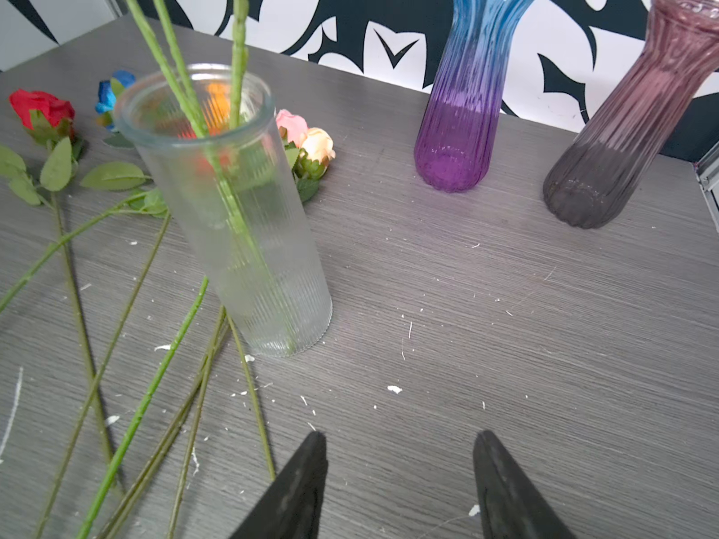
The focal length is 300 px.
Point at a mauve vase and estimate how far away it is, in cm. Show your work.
Pixel: (462, 113)
Endpoints: (434, 81), (501, 99)
Size in the image = sqrt((501 - 434)**2 + (99 - 81)**2) = 69 px
Physical size ~ 8.0 cm
Distance = focal length * physical size / size in the image = 300 * 8.0 / 69 = 34.8 cm
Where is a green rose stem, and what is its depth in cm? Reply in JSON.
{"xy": [94, 388], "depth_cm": 25.3}
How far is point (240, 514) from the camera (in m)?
0.22
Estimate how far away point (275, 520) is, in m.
0.06
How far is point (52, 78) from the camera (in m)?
0.48
